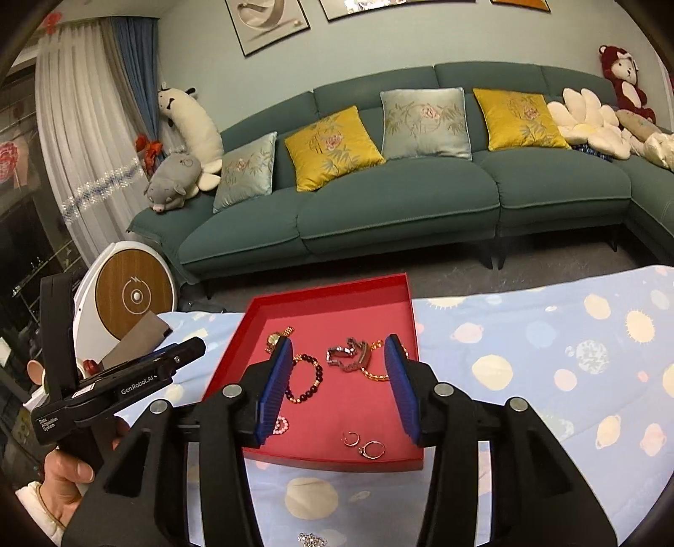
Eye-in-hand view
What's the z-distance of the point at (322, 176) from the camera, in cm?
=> 109.4 cm, roughly.
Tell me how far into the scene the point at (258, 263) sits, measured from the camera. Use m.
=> It's roughly 1.042 m from the lens.
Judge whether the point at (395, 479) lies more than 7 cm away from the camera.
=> Yes.
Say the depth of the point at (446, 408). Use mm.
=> It's about 65 mm away.
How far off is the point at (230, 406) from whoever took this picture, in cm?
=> Roughly 6.4 cm.
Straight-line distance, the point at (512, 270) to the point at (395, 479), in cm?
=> Just about 93.6 cm.
